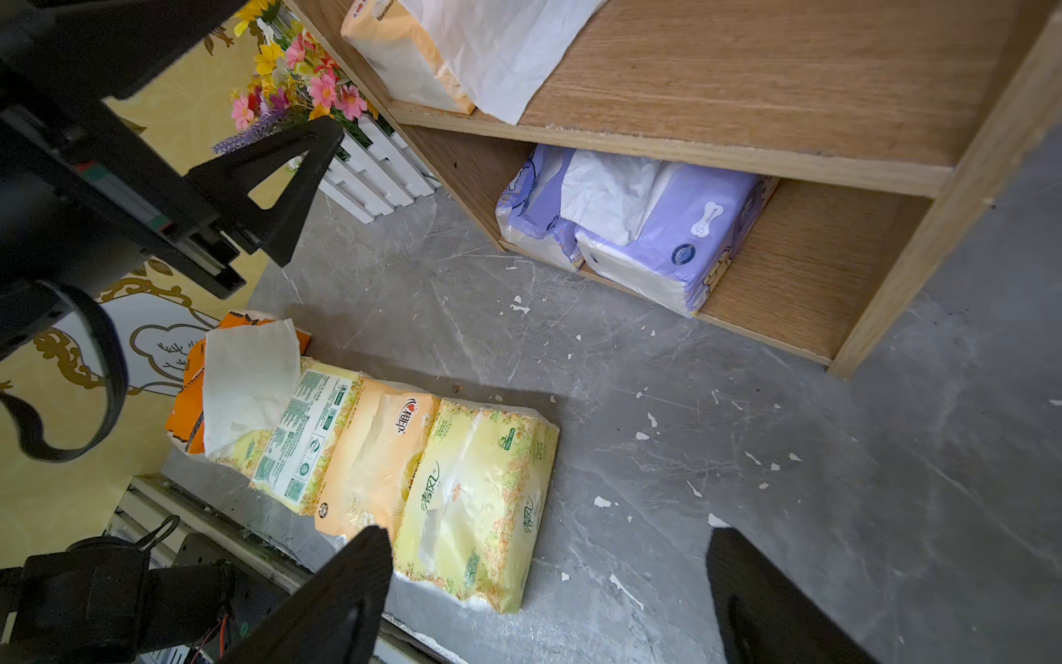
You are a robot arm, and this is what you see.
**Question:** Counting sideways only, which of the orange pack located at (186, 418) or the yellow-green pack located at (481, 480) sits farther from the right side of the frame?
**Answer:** the orange pack

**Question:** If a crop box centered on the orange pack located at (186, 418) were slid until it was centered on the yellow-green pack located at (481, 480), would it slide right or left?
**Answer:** right

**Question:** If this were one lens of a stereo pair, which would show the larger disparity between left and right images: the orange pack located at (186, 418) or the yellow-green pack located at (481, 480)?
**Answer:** the yellow-green pack

